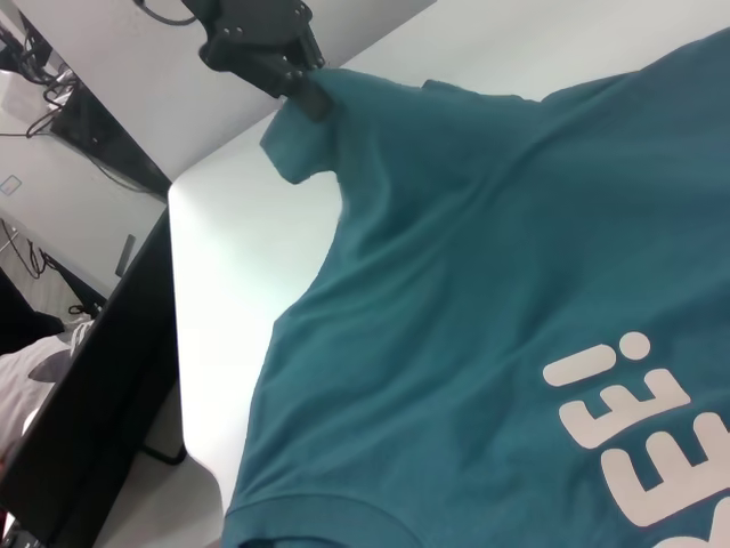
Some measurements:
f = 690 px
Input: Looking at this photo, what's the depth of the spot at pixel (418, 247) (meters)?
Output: 0.43
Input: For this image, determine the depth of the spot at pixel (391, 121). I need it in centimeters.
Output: 44
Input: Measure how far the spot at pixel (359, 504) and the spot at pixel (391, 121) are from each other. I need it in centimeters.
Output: 23
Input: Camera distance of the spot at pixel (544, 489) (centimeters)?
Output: 30
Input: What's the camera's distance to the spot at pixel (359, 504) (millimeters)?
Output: 342
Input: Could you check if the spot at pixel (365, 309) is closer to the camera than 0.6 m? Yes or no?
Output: yes
